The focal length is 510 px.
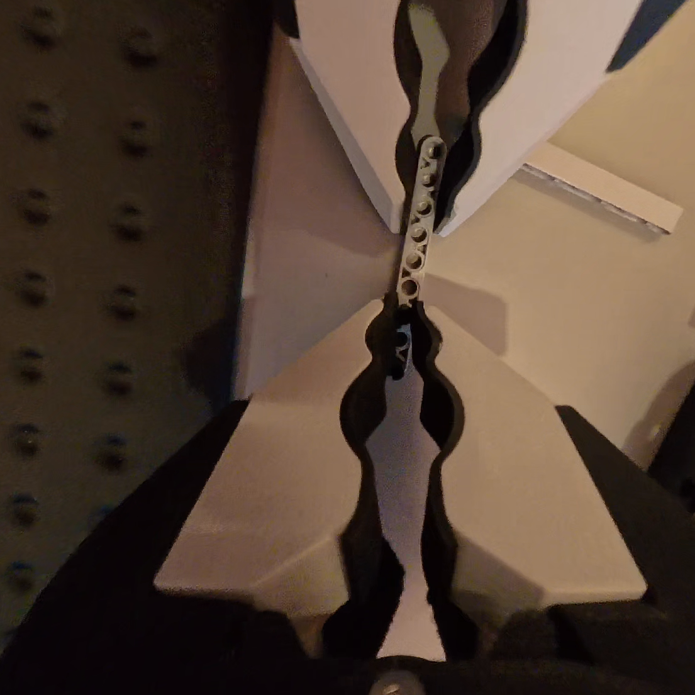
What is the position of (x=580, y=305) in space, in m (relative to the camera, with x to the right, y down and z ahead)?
(0.077, -0.013, 0.157)

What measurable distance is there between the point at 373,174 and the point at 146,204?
62mm

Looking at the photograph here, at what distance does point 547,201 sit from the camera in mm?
153

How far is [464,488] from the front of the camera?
2.97 inches

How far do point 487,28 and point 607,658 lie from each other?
0.16 m

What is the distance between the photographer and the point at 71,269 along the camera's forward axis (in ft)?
0.48

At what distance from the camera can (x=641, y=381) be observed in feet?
0.52

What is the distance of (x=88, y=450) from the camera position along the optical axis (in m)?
0.15

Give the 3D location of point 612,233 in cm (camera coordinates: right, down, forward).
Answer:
(8.6, -3.6, 15.3)

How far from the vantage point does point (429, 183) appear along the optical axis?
15.3 cm

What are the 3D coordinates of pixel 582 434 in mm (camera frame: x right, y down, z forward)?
(41, 15, 83)

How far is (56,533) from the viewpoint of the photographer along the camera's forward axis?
15.9 cm

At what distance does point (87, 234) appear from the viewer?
14.4 cm

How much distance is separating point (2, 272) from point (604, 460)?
0.15 m

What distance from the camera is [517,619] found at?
58 millimetres
